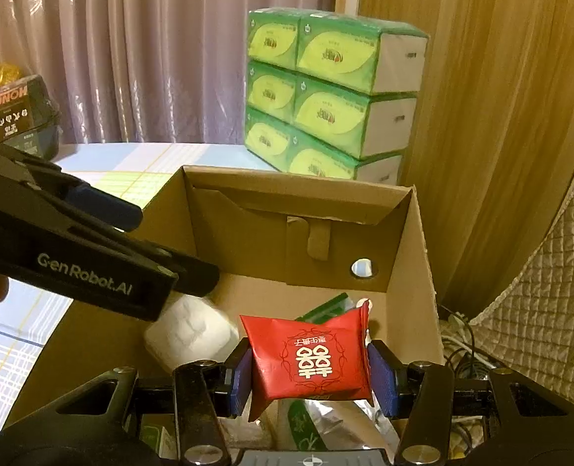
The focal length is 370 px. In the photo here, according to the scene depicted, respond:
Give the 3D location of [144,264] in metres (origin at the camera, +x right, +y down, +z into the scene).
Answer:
(-0.047, 0.010, 0.115)

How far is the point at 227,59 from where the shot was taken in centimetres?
134.7

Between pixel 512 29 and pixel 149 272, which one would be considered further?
pixel 512 29

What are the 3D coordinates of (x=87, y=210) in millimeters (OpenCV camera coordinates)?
(-118, -15, 197)

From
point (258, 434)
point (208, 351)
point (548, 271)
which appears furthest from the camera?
point (548, 271)

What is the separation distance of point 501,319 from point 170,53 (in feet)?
4.727

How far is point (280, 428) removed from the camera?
0.749ft

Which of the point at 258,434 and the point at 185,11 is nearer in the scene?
the point at 258,434

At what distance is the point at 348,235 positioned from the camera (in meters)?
0.336

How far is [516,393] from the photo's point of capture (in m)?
0.072

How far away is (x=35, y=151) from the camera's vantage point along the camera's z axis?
59.2 centimetres

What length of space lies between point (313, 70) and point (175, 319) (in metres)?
0.338

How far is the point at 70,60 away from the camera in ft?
4.233

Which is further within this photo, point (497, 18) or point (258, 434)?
point (497, 18)

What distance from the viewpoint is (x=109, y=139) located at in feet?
4.889

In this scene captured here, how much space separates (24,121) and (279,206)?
559 mm

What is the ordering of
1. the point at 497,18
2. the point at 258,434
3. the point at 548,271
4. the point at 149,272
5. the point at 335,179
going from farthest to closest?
the point at 548,271
the point at 497,18
the point at 335,179
the point at 258,434
the point at 149,272

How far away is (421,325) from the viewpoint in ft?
0.708

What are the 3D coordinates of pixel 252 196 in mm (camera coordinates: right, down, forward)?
(-31, -33, 330)

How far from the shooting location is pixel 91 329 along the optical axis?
211 millimetres

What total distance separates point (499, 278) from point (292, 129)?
62.6 centimetres

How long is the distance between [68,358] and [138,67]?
1.456 meters

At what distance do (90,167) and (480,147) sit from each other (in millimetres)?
709
